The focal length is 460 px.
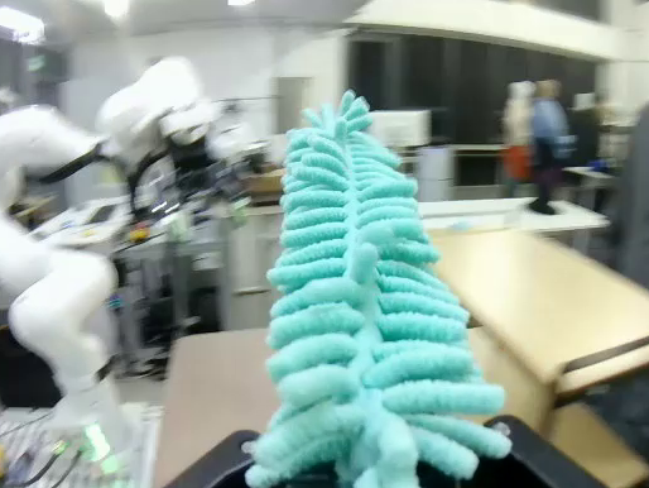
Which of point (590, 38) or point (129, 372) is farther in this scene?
point (590, 38)

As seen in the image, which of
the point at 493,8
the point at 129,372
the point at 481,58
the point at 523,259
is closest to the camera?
the point at 523,259

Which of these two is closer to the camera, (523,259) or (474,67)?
(523,259)

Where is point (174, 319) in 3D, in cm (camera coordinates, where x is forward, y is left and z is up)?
(236.9, 81.8, -40.5)

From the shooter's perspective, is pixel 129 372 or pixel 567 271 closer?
pixel 567 271

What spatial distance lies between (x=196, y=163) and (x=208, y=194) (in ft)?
0.169

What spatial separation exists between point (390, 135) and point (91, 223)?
378.7cm

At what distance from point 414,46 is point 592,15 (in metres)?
2.964

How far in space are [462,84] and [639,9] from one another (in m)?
3.073

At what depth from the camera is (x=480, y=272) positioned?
481 millimetres

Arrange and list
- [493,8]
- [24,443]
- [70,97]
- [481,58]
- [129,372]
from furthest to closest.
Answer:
[481,58], [493,8], [70,97], [129,372], [24,443]

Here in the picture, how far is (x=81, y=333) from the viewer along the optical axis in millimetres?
785

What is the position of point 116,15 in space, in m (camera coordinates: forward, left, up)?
(4.100, 2.252, 2.426)

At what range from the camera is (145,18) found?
4.434 metres

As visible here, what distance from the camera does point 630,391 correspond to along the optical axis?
59.1 cm

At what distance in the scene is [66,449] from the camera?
30.58 inches

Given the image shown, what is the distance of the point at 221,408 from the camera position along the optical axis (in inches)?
31.29

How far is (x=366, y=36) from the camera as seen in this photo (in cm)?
620.2

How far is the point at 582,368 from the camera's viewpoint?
0.287 m

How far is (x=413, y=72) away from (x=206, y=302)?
5.349 meters

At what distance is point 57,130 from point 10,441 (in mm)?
721

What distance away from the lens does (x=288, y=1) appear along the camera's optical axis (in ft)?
14.196

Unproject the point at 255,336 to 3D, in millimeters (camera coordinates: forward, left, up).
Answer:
(1051, 164, -218)
